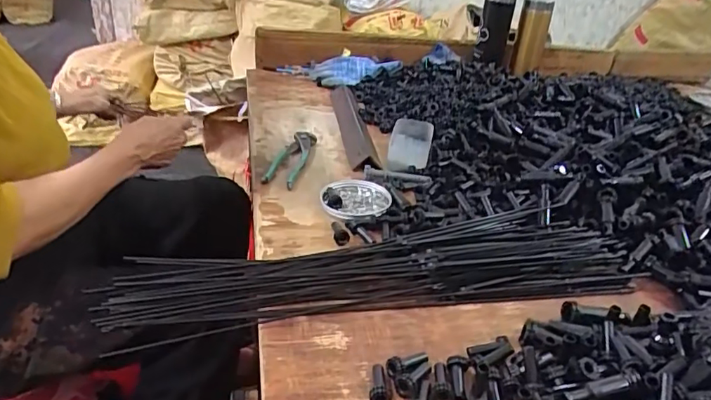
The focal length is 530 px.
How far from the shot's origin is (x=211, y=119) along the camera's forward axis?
48.34 inches

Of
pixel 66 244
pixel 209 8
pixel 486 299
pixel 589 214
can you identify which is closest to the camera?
pixel 486 299

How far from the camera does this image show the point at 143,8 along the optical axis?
7.039 feet

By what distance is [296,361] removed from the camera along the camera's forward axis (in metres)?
0.455

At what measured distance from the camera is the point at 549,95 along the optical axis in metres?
0.959

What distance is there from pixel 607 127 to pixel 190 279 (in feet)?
2.215

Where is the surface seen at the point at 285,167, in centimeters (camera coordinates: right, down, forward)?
(-9.9, -4.6, 75.4)

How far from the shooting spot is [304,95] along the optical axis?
3.363ft

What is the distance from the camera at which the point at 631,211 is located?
658 millimetres

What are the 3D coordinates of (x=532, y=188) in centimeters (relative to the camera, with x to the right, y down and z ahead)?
(23.0, -1.5, 68.9)

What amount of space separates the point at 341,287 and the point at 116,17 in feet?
7.963

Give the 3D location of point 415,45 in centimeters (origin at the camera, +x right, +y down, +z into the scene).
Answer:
(13.2, -34.2, 117.1)

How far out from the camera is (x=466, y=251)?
58.8 cm

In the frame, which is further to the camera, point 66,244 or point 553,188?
point 66,244

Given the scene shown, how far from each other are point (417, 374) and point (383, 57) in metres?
0.870

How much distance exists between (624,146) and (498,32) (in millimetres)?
463

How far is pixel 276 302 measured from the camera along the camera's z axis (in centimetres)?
51.0

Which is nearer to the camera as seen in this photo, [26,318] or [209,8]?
[26,318]

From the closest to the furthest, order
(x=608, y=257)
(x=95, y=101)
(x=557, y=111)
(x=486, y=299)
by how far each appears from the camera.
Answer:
(x=486, y=299) < (x=608, y=257) < (x=557, y=111) < (x=95, y=101)

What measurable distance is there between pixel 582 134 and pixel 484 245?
33.2 centimetres

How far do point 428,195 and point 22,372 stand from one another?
56.8 cm

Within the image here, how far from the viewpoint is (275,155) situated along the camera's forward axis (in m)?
0.794

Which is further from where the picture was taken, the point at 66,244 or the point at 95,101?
the point at 95,101
